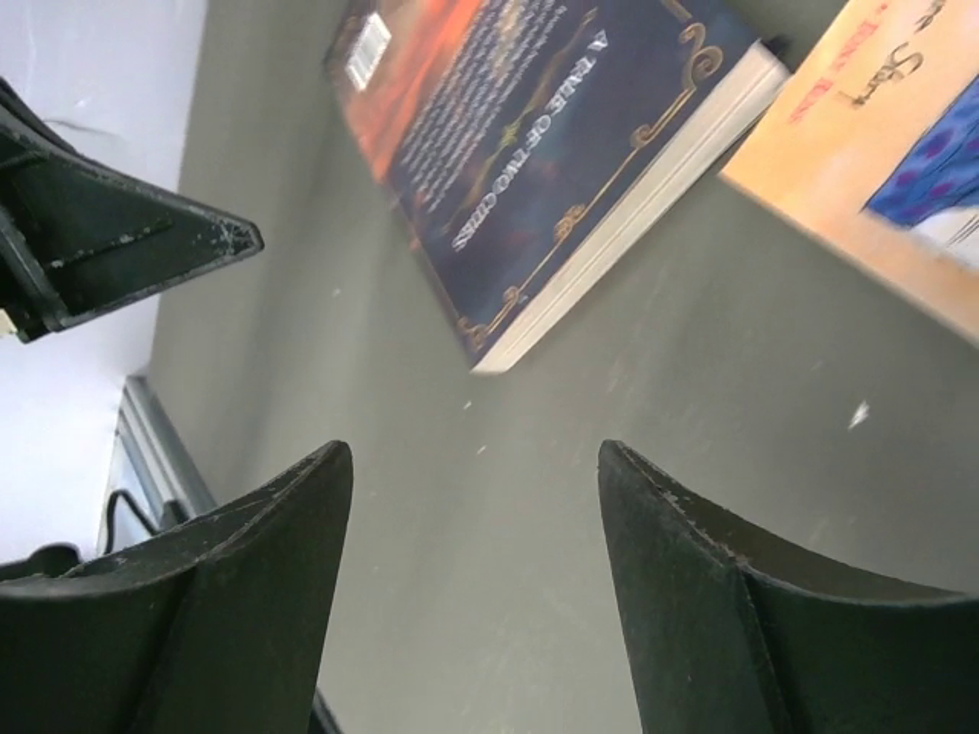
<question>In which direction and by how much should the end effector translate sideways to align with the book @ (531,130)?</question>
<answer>Right by 19 millimeters.</answer>
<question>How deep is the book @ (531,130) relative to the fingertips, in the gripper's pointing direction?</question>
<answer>About 125 millimeters.</answer>
